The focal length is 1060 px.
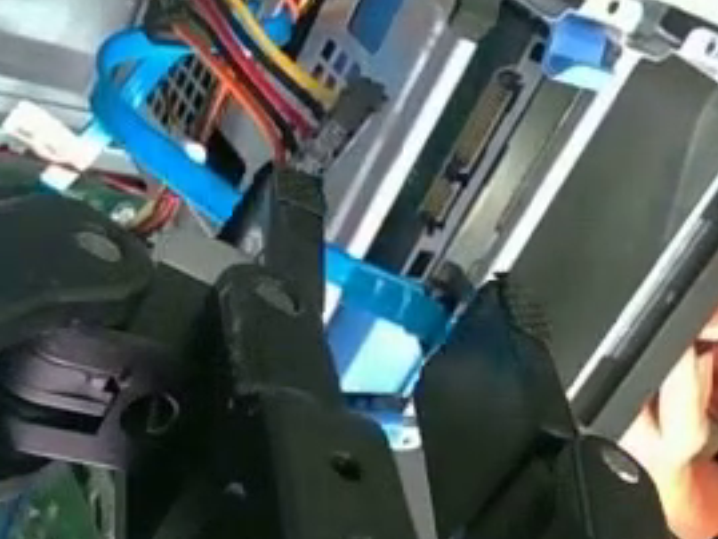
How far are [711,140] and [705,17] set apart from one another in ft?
0.176

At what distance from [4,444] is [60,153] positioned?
200 mm

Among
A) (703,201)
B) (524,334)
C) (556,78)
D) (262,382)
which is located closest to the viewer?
(262,382)

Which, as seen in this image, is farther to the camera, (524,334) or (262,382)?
(524,334)

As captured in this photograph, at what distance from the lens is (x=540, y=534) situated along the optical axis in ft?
0.372

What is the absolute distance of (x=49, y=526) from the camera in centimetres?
39.3

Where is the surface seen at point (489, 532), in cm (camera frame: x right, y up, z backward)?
(1.5, -3.1, -12.3)

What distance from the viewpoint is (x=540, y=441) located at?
0.410ft

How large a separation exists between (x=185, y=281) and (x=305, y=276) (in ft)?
0.064

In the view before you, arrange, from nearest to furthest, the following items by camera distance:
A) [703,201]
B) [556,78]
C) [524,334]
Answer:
[524,334], [556,78], [703,201]

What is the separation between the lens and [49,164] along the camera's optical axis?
296 mm

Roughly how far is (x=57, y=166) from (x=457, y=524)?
0.658 ft

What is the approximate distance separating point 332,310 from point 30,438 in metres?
0.151

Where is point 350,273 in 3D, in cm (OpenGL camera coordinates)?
(-0.2, -0.1, -19.3)

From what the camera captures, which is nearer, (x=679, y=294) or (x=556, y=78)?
(x=556, y=78)

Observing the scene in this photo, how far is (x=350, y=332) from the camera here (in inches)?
9.93

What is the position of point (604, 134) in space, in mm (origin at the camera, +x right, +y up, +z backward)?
(71, 39, -313)

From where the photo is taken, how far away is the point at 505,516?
4.83 inches

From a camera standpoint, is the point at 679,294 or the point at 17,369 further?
the point at 679,294

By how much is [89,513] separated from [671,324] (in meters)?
0.214

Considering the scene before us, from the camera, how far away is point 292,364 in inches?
4.19

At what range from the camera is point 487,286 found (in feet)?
0.512

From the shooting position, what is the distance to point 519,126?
0.237m
